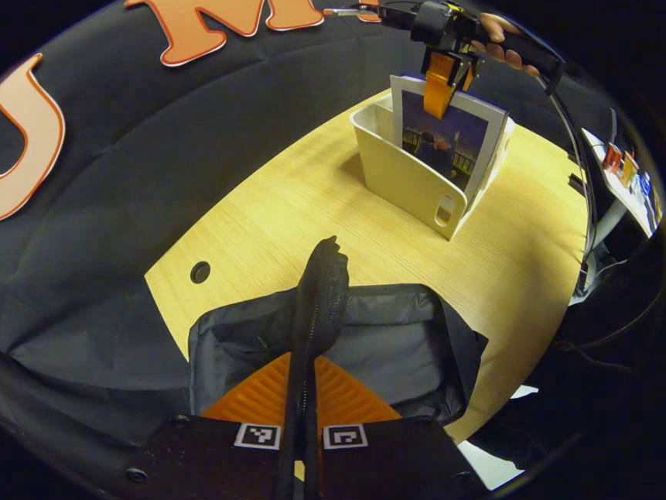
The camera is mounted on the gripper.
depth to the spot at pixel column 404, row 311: 14.4 in.
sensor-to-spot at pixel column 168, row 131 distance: 13.3 in.
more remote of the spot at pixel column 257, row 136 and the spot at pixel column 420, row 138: The spot at pixel column 257, row 136.
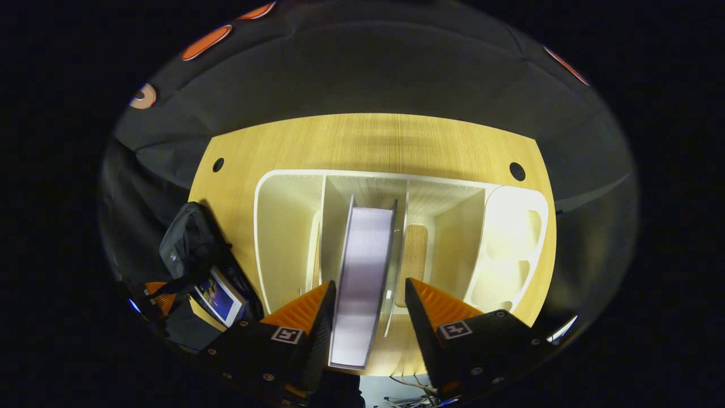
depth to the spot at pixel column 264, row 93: 10.5 in.
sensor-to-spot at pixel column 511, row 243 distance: 5.9 in.
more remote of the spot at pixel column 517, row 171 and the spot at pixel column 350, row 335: The spot at pixel column 517, row 171.
